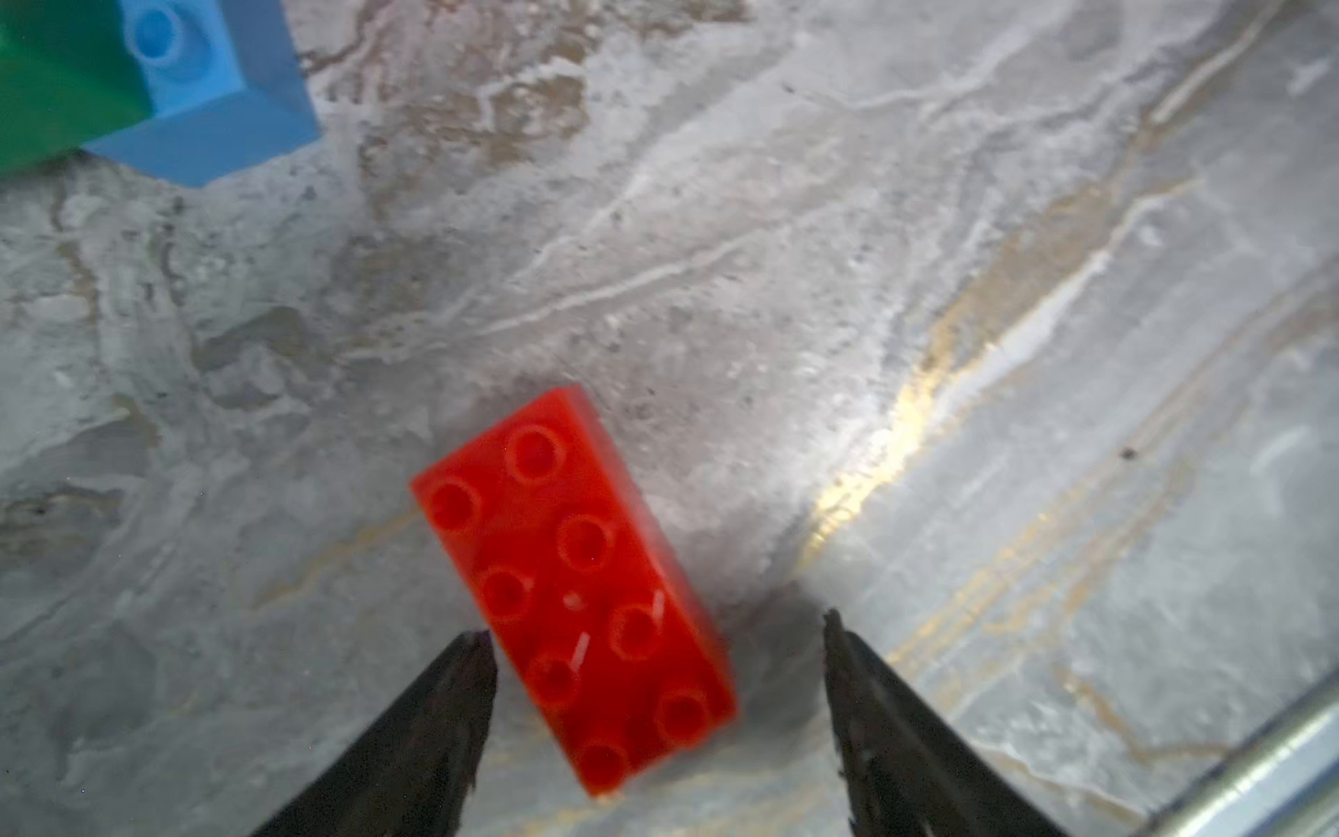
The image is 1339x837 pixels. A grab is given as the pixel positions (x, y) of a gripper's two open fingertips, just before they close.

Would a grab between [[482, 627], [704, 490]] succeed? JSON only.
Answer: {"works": true}

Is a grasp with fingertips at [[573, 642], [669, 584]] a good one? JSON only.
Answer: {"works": false, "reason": "too_narrow"}

